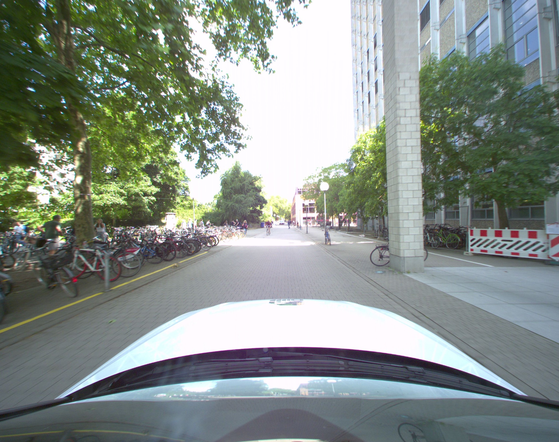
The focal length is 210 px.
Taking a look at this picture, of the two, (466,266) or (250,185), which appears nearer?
(466,266)

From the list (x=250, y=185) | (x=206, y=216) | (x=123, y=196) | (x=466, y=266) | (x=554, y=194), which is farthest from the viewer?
(x=250, y=185)

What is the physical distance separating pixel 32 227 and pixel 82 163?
1685 cm

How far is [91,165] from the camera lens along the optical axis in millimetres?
7466

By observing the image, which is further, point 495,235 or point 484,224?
point 484,224

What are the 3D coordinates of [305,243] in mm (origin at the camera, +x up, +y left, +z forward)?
(-1641, -1555, 14606)

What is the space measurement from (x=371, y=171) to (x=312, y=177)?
34.5m

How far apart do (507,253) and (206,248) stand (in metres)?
13.4

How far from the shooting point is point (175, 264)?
7.65m

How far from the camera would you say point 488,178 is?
6.52 metres

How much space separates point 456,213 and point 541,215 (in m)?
5.86

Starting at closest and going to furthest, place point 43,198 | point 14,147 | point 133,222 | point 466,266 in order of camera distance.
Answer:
point 14,147
point 466,266
point 43,198
point 133,222

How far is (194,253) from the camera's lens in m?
9.28

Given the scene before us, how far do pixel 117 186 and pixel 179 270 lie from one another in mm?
18098

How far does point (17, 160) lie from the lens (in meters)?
3.02

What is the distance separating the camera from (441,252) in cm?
913

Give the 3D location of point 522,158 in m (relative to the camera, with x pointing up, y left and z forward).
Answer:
(1.84, -7.32, 6.40)

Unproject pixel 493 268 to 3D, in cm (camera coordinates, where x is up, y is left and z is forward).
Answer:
(-140, -613, 610)

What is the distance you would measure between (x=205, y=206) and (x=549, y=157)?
155 ft

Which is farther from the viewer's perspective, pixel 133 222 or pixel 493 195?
pixel 133 222

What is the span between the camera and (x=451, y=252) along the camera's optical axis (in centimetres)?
922

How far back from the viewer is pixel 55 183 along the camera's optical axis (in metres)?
10.5

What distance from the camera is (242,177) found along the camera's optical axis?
36408 mm
